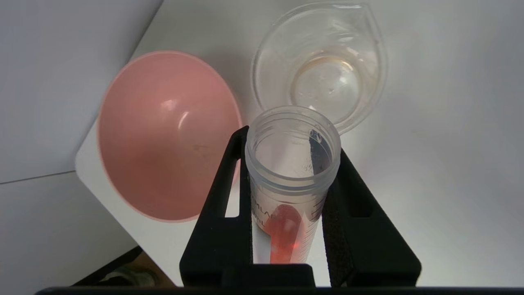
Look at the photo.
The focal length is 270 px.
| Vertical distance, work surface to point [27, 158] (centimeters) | 6.0 |
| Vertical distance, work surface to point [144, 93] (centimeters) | 4.5 |
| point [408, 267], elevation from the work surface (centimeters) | 20.2 |
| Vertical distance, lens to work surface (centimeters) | 27.0 |
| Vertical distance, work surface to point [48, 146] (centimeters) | 4.4 |
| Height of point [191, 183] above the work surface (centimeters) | 1.9 |
